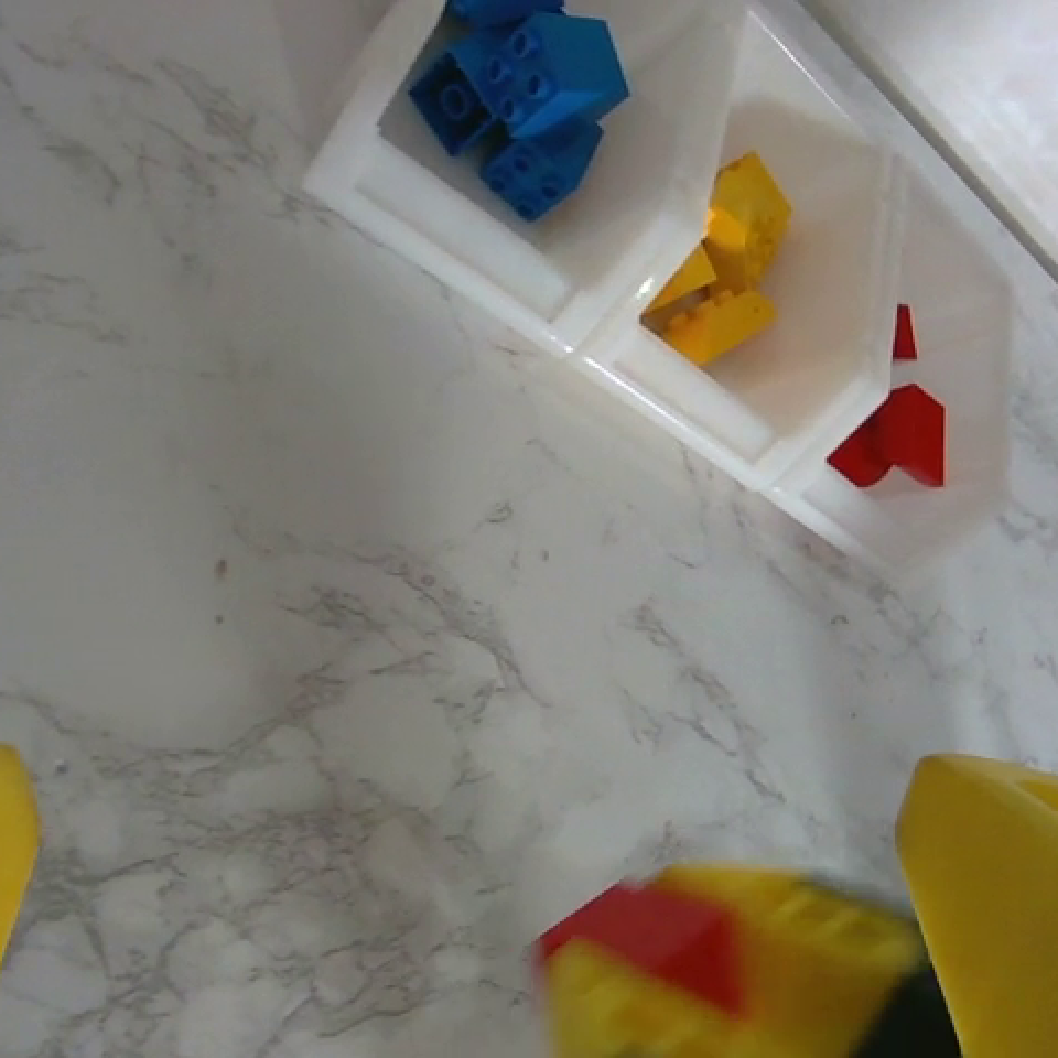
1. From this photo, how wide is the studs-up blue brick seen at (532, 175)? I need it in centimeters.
2.7
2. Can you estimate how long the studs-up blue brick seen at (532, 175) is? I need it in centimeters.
4.7
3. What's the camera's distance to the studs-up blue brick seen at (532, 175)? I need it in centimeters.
35.6
